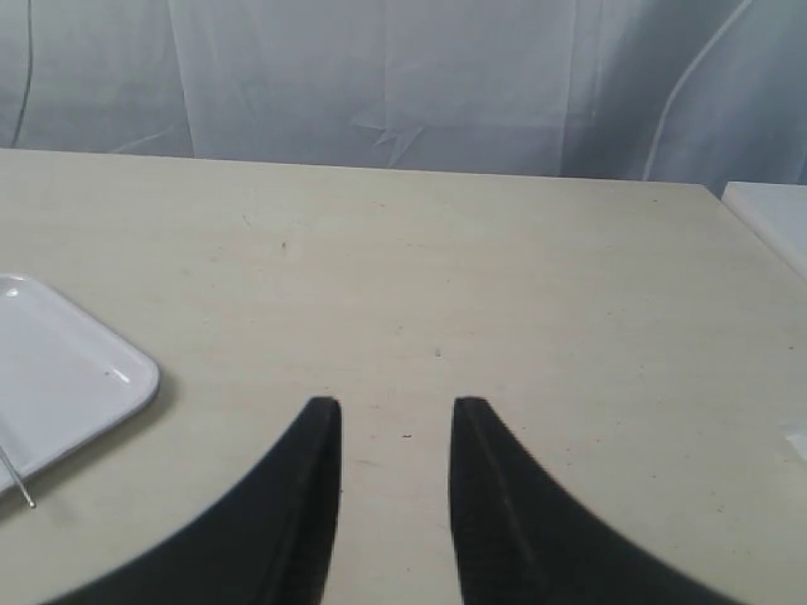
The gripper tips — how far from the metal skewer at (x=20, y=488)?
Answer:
About 0.276 metres
